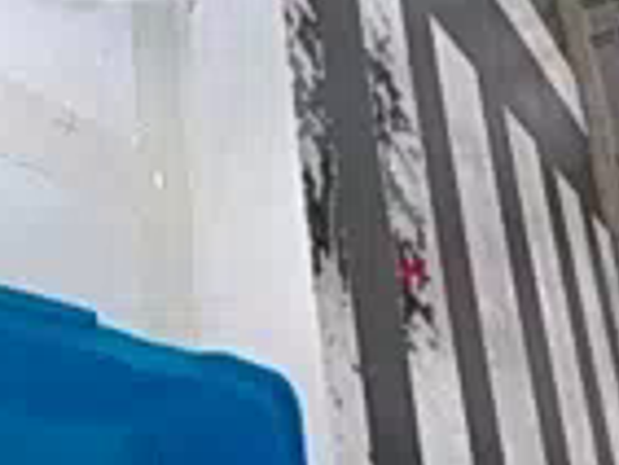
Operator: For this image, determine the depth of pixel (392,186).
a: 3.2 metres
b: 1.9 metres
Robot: a
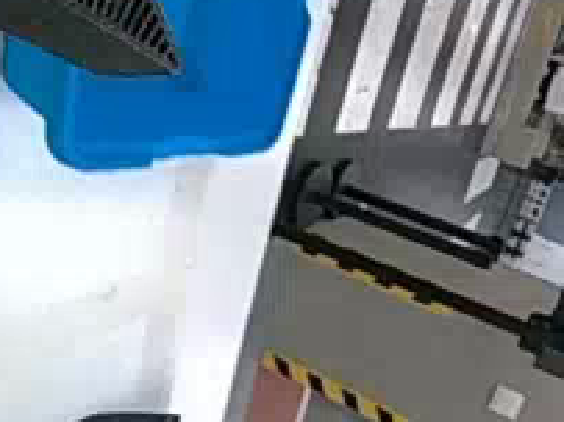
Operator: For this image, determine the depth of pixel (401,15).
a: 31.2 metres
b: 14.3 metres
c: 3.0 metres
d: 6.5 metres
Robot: c
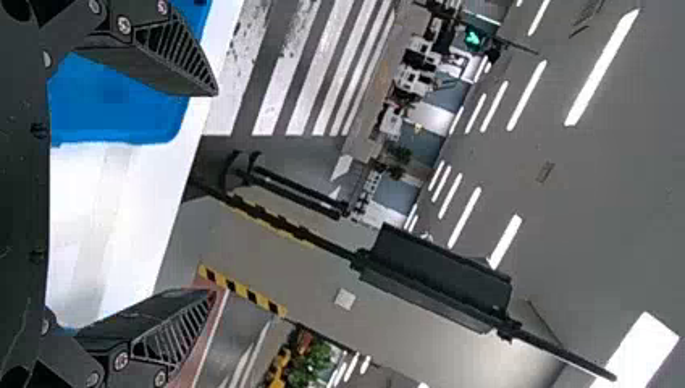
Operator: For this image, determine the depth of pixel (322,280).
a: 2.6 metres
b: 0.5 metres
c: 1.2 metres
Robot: a
